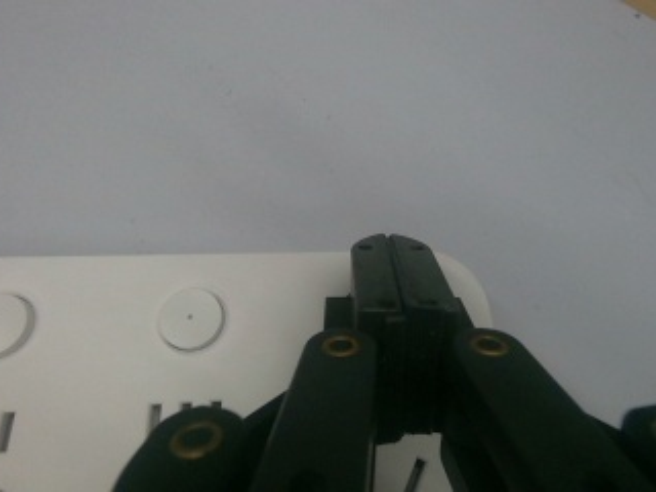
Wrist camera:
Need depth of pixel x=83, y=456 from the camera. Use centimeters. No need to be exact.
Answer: ~9 cm.
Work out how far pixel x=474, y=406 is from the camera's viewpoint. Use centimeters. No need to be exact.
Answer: ~6 cm.
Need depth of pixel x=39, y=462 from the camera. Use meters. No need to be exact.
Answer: ~0.09 m.
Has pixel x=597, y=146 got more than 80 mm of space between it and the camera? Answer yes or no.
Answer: Yes.
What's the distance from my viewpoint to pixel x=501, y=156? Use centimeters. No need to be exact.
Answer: ~17 cm.
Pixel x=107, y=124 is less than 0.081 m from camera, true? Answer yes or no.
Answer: No.
